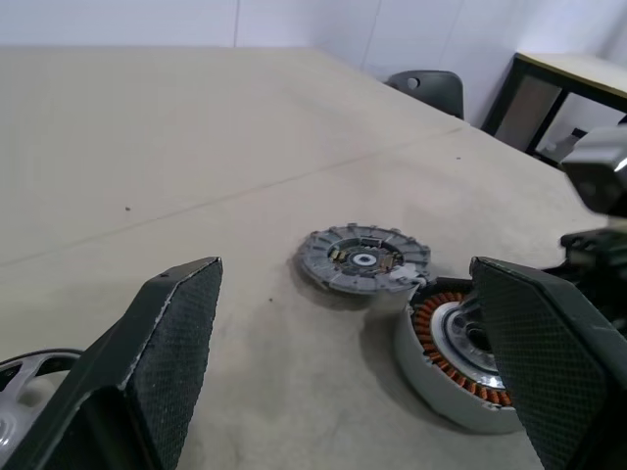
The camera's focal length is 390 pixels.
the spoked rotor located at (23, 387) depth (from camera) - 13.9 centimeters.
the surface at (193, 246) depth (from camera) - 24.6 centimeters.
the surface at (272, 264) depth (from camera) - 24.8 centimeters.
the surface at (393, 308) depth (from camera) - 23.7 centimeters.
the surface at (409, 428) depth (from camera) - 17.8 centimeters.
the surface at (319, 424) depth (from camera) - 17.2 centimeters.
